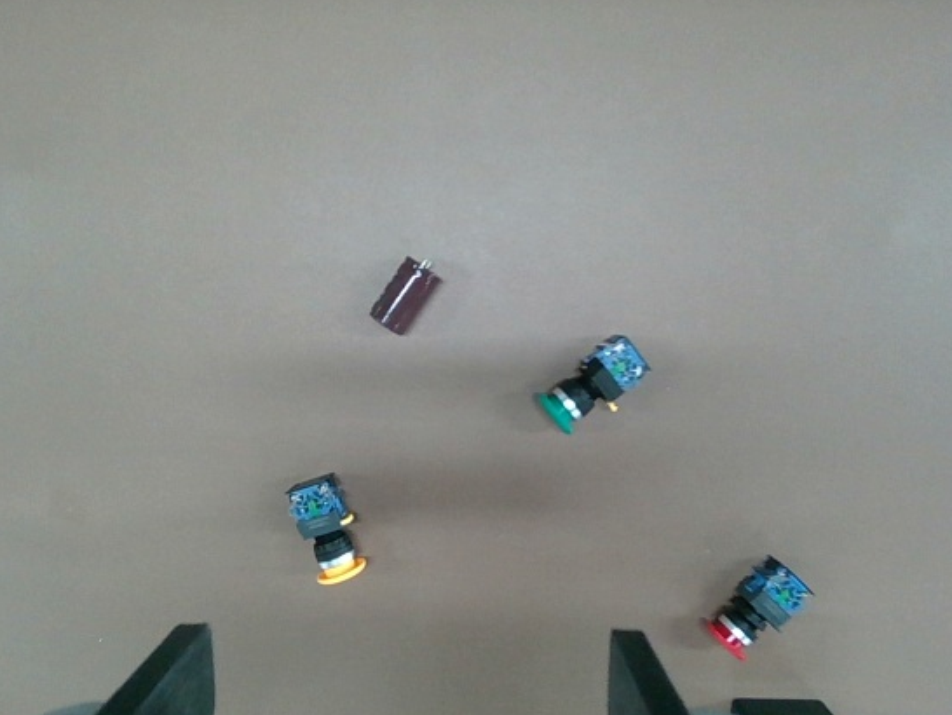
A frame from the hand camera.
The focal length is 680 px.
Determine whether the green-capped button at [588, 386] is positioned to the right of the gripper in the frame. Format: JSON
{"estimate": true}
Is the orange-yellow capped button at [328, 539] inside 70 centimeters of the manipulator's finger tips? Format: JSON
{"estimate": true}
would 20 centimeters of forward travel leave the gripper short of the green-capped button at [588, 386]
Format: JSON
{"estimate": true}
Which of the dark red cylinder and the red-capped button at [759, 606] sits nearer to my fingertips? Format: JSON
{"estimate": "dark red cylinder"}
